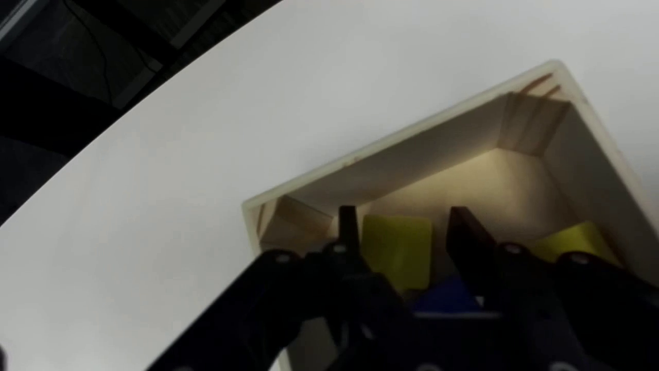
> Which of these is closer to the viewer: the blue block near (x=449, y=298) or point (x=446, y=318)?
point (x=446, y=318)
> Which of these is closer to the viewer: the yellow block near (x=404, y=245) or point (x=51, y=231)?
yellow block near (x=404, y=245)
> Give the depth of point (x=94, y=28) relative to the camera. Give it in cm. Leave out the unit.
152.1
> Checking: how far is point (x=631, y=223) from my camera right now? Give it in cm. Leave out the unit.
12.0
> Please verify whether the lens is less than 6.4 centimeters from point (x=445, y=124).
No.
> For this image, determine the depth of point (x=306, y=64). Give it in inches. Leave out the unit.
9.5
